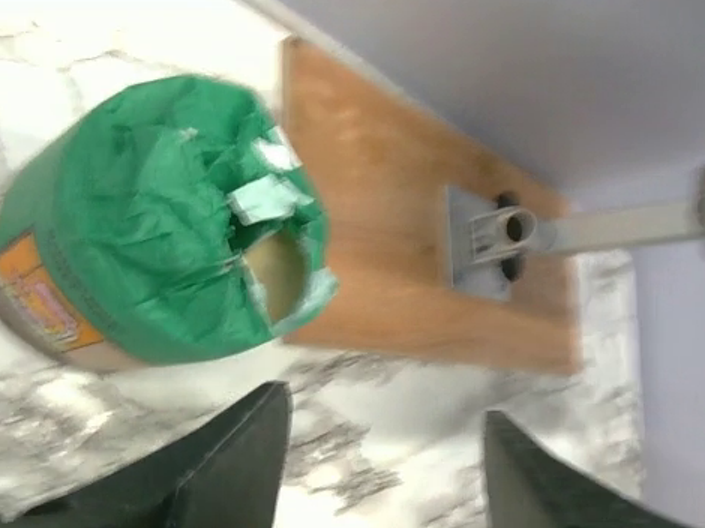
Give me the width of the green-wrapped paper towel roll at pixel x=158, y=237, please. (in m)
0.094 m
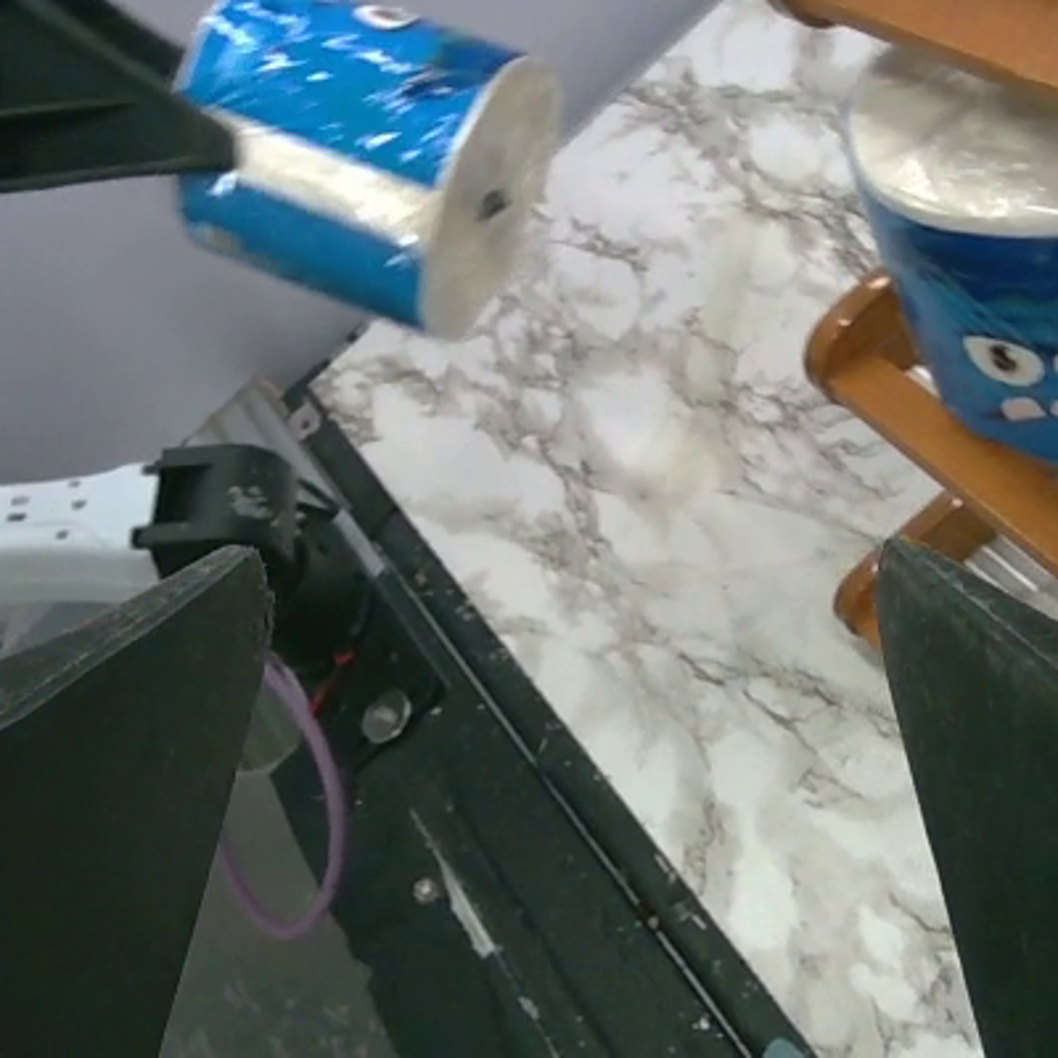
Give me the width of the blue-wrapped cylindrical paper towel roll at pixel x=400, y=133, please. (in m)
0.124 m
